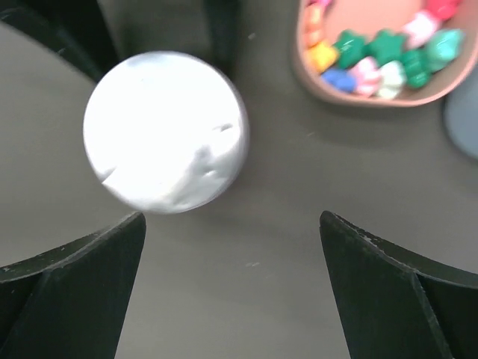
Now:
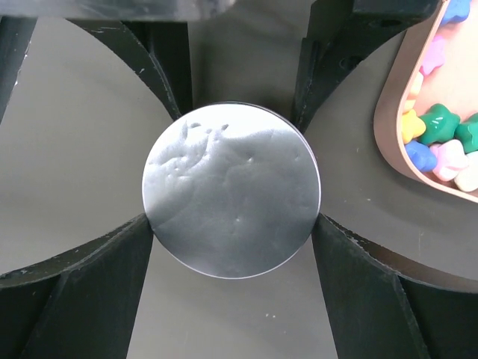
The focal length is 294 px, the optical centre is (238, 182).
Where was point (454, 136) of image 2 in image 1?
[367, 54]
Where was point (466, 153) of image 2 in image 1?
[379, 67]
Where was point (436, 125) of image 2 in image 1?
[349, 48]
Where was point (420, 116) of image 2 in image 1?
[332, 45]
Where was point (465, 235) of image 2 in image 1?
[405, 145]
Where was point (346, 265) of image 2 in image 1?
on the gripper
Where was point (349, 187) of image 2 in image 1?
[290, 127]
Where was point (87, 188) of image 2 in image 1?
[56, 191]
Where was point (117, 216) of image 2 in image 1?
[90, 210]
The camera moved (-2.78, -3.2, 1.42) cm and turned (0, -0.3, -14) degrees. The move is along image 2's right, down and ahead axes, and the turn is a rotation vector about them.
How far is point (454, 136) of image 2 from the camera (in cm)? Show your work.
Same point in image 1: (367, 54)
Lens distortion: small
With the camera's turn undone = (367, 54) rotated by (0, 0.3, 14) degrees = (396, 89)
Disparity in x = 396 - 454 = -58 px
Pixels from centre = 396 - 238 = 158 px
Depth = (focal length * move right - pixels from centre * move ahead) / disparity = (294 * (-2.78) - 158 * 1.42) / (-58) = (-817.32 - 224.36) / (-58) = -1041.68 / (-58) = 18.0 cm
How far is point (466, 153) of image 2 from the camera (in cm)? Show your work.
Same point in image 1: (379, 67)
Lens distortion: small
With the camera's turn undone = (379, 67) rotated by (0, 0.3, 14) degrees = (405, 105)
Disparity in x = 405 - 466 = -61 px
Pixels from centre = 405 - 238 = 167 px
Depth = (focal length * move right - pixels from centre * move ahead) / disparity = (294 * (-2.78) - 167 * 1.42) / (-61) = (-817.32 - 237.14) / (-61) = -1054.46 / (-61) = 17.3 cm
